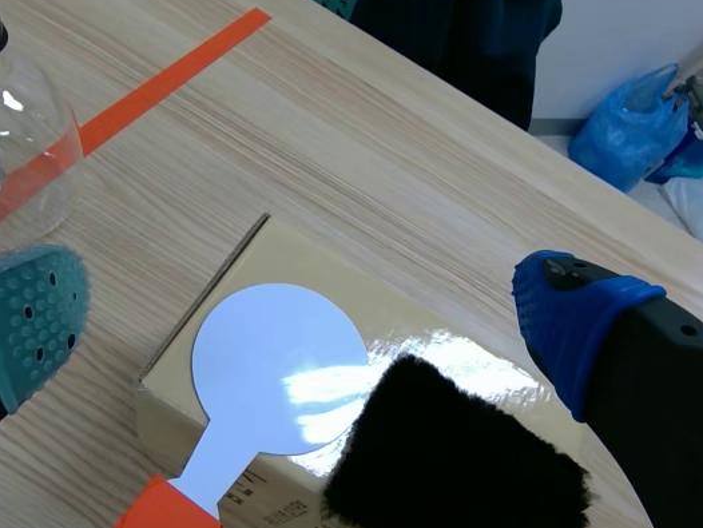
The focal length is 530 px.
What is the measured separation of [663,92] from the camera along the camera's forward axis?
5.524 feet

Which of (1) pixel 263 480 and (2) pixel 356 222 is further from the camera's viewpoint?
(2) pixel 356 222

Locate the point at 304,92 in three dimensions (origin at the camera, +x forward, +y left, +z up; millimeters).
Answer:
(447, 41, 148)

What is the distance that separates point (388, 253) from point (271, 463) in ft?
0.729

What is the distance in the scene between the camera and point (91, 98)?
370 millimetres

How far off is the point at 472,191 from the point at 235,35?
250mm

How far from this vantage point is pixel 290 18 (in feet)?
1.634

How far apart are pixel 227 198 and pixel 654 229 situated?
41.3 cm

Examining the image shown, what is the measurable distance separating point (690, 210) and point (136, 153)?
6.520ft

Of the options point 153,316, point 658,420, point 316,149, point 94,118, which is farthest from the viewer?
point 316,149

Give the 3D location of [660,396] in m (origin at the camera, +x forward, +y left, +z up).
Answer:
(0.077, -0.046, -0.020)

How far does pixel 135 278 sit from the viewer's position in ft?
1.026

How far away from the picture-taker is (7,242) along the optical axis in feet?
0.938

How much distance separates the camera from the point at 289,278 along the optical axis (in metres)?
0.225

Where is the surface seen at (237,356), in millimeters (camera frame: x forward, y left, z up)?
(200, 44, -35)

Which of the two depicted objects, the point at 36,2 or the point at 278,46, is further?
the point at 278,46

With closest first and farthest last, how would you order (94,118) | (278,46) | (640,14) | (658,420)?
1. (658,420)
2. (94,118)
3. (278,46)
4. (640,14)

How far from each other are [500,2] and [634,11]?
114.4 cm

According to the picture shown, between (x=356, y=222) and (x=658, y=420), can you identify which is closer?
(x=658, y=420)

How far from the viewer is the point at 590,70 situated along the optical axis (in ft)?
5.235

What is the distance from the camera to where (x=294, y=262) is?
0.231m

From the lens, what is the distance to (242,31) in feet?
1.521
